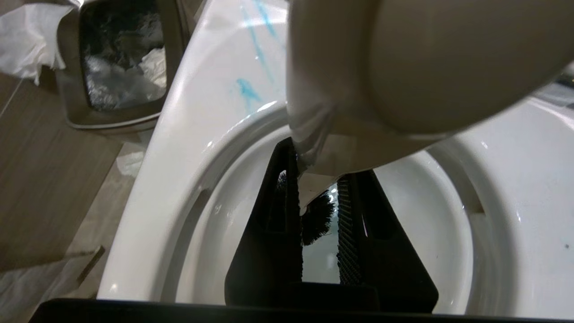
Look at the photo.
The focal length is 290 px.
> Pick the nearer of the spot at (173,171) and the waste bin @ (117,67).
The spot at (173,171)
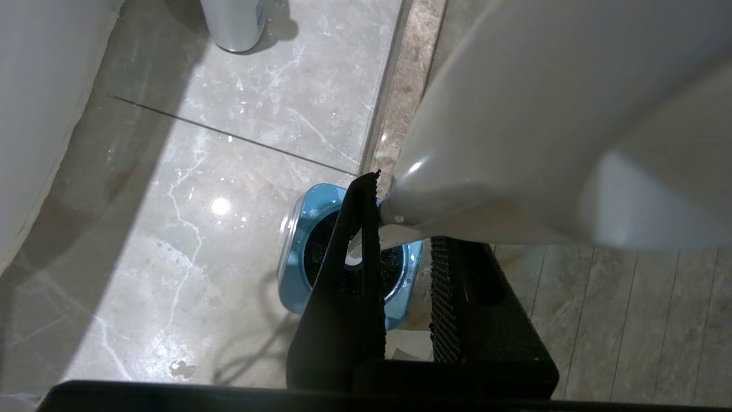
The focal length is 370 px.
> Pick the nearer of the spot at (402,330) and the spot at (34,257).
The spot at (402,330)
